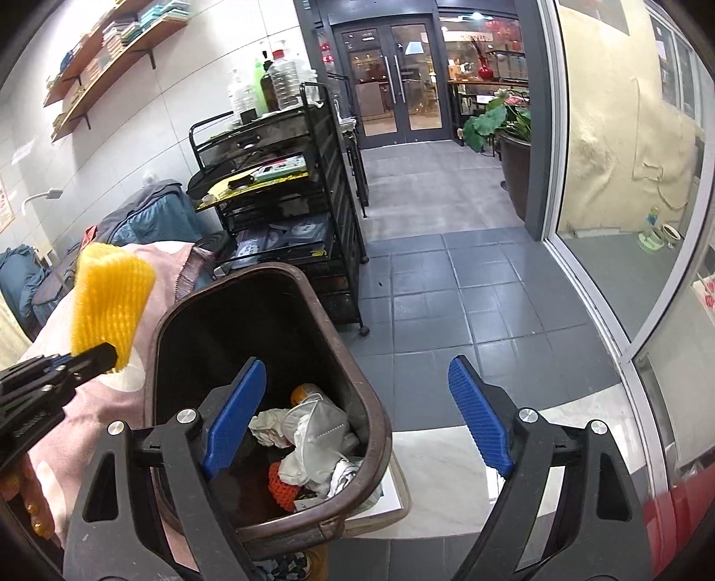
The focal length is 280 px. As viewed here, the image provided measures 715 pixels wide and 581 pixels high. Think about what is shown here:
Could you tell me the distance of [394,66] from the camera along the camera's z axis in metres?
2.972

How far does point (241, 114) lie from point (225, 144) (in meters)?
0.092

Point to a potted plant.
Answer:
(505, 125)

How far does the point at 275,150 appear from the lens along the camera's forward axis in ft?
2.251

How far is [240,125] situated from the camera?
61.1 cm

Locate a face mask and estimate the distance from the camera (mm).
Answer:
[313,443], 323 mm

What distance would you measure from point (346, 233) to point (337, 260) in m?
0.142

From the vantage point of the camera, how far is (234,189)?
56.5 centimetres

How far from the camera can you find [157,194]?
3.013ft

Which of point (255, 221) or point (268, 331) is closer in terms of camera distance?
point (268, 331)

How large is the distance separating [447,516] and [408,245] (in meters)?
1.290

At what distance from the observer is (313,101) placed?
597mm

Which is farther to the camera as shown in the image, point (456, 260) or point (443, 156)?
point (443, 156)

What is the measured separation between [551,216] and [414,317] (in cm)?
90.4

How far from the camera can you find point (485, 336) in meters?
0.935

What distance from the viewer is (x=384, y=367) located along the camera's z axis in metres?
0.937

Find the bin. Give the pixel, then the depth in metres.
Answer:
[376,429], 0.166 metres

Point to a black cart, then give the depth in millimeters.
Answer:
[286,215], 761 millimeters

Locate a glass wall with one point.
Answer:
(626, 179)

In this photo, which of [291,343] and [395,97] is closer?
[291,343]

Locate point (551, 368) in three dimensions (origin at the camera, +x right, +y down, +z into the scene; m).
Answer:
(0.670, 0.274, 0.757)

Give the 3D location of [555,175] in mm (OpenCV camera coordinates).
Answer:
(928, -538, 973)
